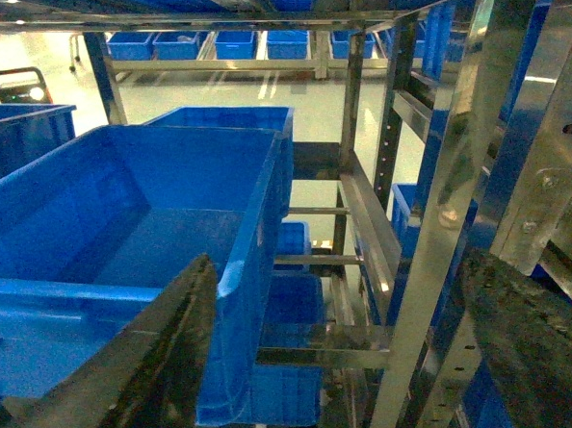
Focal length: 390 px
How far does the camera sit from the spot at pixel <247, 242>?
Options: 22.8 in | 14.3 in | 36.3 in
14.3 in
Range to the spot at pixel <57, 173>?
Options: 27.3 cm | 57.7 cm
57.7 cm
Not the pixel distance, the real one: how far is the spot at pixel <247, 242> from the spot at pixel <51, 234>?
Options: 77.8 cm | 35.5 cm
35.5 cm
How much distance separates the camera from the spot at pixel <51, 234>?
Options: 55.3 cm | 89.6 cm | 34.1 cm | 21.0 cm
55.3 cm
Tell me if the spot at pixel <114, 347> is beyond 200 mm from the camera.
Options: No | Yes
No
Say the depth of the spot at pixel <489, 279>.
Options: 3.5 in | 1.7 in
3.5 in
